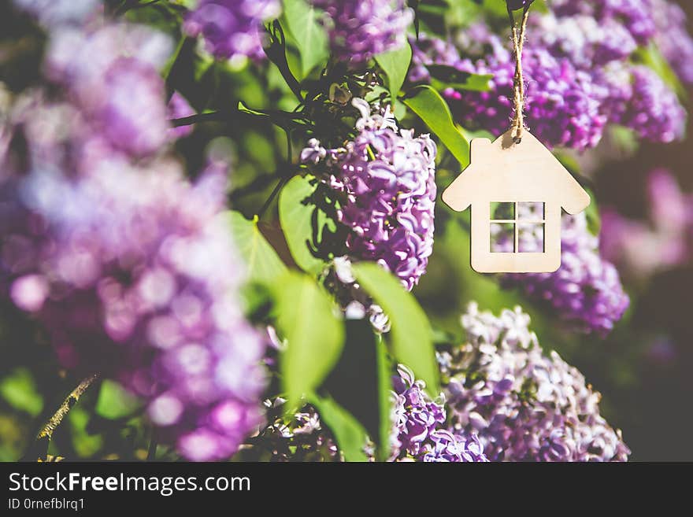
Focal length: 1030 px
gripper opening for the white lilac cluster at pixel (522, 395) - 6.1 centimeters
the purple lilac cluster at pixel (383, 191) actual length - 7.8 centimeters
the house-shaped pendant physical width - 6.0 centimeters
the twine string span across - 0.3 centimeters
the white lilac cluster at pixel (522, 395) vs the purple lilac cluster at pixel (383, 191) nearer - The purple lilac cluster
